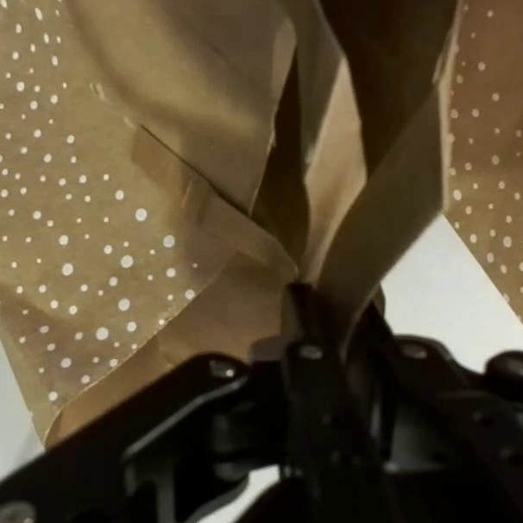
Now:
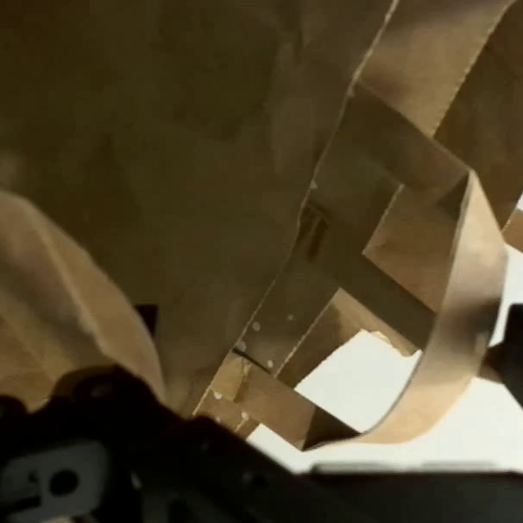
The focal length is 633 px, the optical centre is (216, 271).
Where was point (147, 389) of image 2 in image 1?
on the gripper
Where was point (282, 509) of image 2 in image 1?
on the gripper
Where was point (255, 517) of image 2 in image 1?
on the gripper
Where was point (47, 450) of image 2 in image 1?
on the gripper
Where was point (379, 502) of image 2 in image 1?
on the gripper
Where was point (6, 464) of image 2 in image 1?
on the gripper
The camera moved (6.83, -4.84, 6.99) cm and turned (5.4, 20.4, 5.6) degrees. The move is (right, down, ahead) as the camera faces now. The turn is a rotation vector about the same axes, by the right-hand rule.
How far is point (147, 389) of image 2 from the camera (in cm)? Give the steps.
In image 1: it moves with the camera, so can't triangulate
Depth ≈ 11.7 cm
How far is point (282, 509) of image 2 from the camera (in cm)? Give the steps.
In image 1: it moves with the camera, so can't triangulate
Depth ≈ 7.8 cm
